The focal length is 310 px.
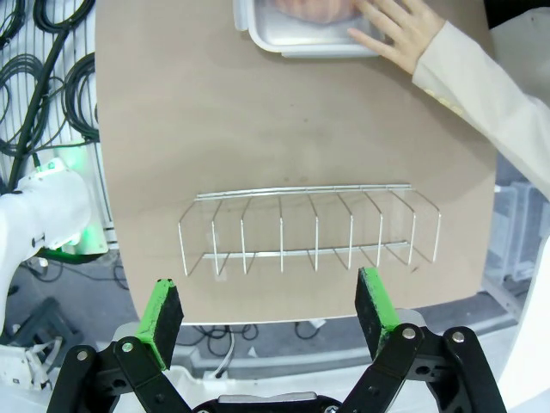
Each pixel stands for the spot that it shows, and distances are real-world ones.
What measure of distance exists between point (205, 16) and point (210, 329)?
63.82 inches

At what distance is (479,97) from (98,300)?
1.954 meters

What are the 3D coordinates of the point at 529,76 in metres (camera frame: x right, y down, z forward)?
(0.373, -0.202, 0.322)

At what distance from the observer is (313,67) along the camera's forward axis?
0.383 meters

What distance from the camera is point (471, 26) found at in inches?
13.93

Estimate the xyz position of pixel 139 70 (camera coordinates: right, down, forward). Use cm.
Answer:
(-19.8, -20.2, 38.2)

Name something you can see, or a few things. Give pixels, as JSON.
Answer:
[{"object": "wire rack", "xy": [309, 227]}]

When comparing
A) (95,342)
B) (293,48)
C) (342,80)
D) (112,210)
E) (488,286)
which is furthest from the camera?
(95,342)

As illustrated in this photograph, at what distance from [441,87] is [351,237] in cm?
23.8

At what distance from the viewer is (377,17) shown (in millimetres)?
299

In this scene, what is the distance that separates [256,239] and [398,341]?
364 mm

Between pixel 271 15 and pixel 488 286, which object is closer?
pixel 271 15

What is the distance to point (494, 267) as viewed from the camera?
138.1 cm

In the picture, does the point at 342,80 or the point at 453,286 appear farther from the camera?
the point at 453,286

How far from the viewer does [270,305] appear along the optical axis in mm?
472

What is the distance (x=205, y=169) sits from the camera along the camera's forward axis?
0.420 meters

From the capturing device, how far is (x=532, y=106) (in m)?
0.256

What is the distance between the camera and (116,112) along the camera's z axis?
398 millimetres
